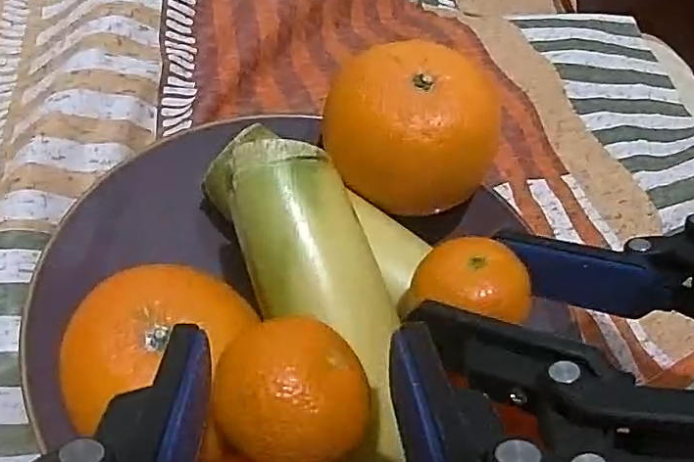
The direct distance between the plate at (147, 212) and the large orange at (409, 128) works out to 10 cm.
The true width of the large orange at (409, 128) is 7 cm.
